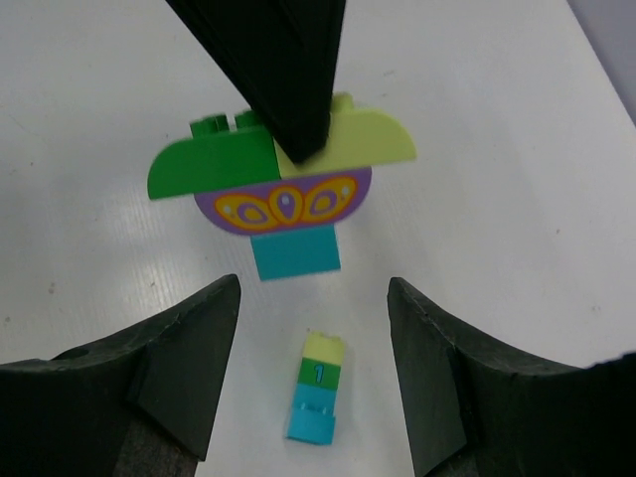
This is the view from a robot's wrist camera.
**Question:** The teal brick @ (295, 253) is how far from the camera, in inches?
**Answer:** Approximately 6 in.

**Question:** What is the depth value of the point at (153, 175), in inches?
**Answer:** Approximately 5 in.

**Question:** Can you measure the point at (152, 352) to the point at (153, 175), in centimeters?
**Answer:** Approximately 7 cm.

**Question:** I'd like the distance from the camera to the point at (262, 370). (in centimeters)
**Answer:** Approximately 33 cm.

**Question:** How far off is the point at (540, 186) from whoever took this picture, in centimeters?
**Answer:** Approximately 40 cm.

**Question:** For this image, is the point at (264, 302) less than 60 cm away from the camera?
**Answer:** Yes.

